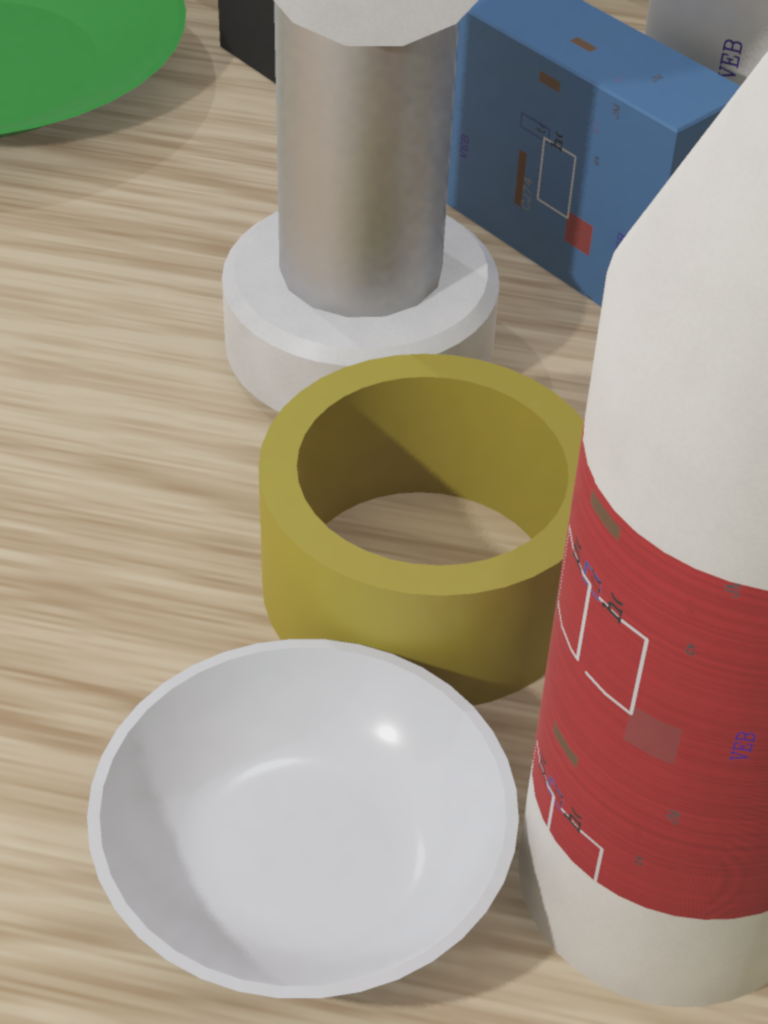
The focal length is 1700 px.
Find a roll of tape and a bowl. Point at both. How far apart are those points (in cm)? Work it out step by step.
Roll of tape: pixel (421, 449), depth ≈ 52.1 cm
Bowl: pixel (302, 818), depth ≈ 44.2 cm
Offset in the image plane ≈ 10.4 cm
Depth offset = 52.1 - 44.2 = 7.9 cm
Total distance = sqrt(offset in the image plane^2 + depth offset^2) = sqrt(10.4^2 + 7.9^2) = 13.1 cm
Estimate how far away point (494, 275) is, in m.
0.56
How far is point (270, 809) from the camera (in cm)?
44.4
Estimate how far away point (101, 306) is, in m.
0.59
